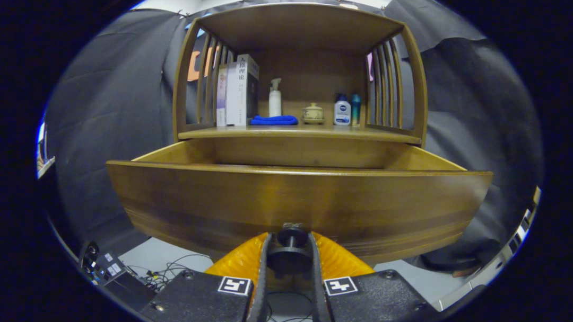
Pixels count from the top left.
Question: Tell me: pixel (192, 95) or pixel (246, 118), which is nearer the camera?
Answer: pixel (246, 118)

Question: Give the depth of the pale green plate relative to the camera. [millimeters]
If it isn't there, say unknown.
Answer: unknown

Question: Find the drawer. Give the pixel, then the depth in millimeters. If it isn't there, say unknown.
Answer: (298, 201), 132 mm

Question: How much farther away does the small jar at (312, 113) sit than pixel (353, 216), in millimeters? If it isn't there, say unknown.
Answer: approx. 404 mm

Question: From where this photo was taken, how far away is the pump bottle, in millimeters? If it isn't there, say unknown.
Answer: approx. 559 mm

